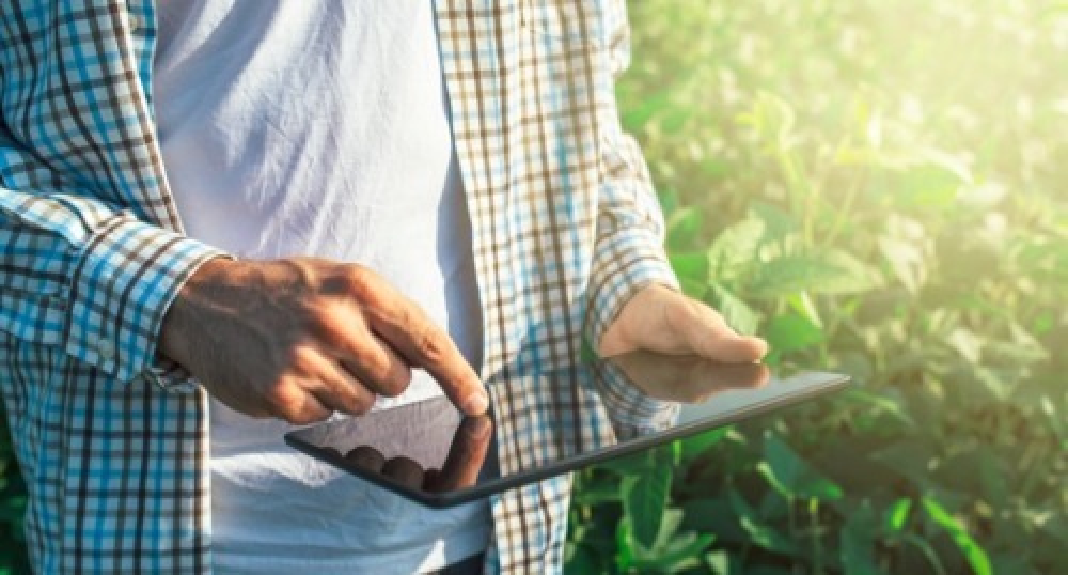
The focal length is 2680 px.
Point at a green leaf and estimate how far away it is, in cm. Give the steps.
Position in the image: (804, 276)
Opposite edges: (750, 281), (868, 278)
Size in pixels = √((868 − 750)² + (281 − 278)²) = 118 px
Physical size ≈ 7.9 cm
Distance = focal length × physical size ÷ size in pixels = 2680 × 7.9 ÷ 118 = 179.4 cm
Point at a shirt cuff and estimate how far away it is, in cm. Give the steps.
Position in the image: (129, 298)
Opposite edges: (103, 370), (150, 225)
Size in pixels = √((150 − 103)² + (370 − 225)²) = 152 px
Physical size ≈ 7.2 cm
Distance = focal length × physical size ÷ size in pixels = 2680 × 7.2 ÷ 152 = 126.9 cm
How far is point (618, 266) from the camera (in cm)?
148.1
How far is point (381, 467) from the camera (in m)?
1.21
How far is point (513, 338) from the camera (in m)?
1.44
